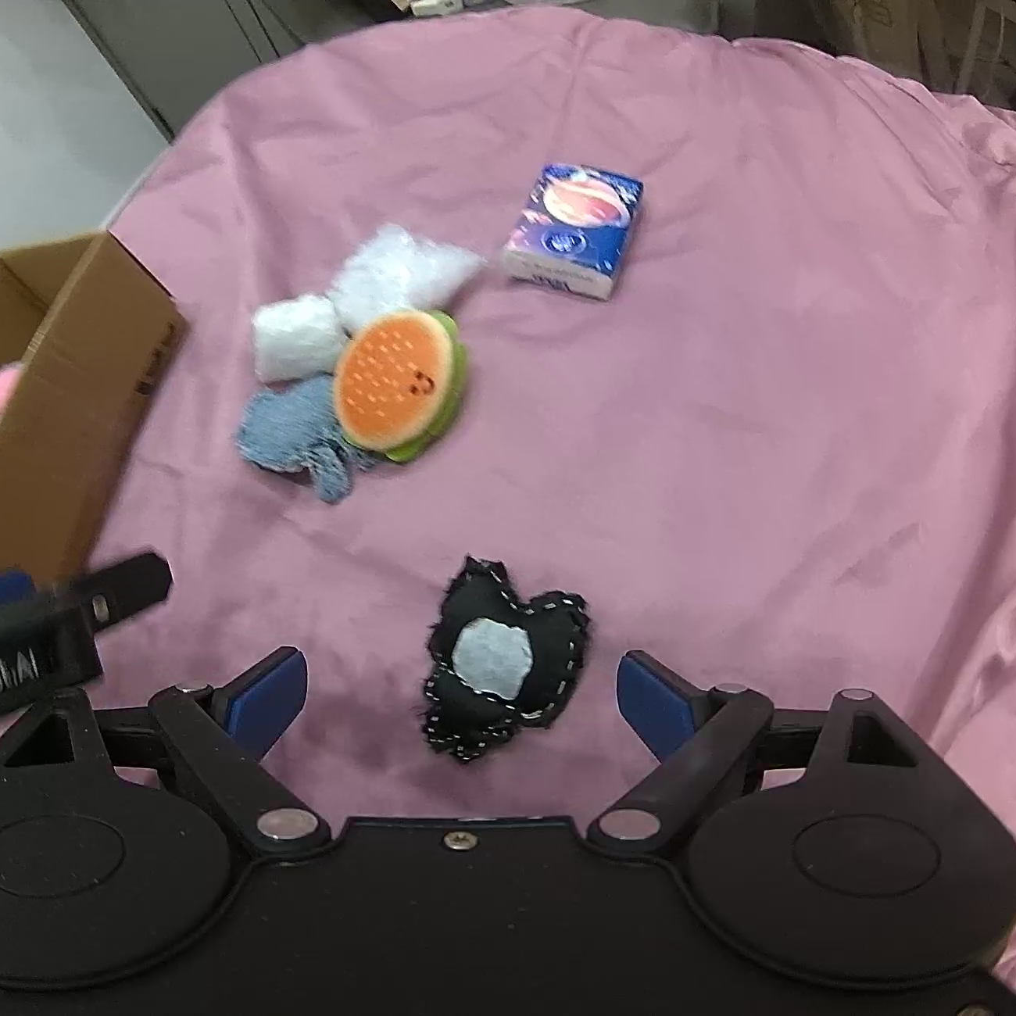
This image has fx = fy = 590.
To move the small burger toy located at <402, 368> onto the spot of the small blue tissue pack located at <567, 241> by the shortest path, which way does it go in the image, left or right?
Right
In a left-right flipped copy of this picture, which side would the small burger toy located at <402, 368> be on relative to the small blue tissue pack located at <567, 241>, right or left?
Right
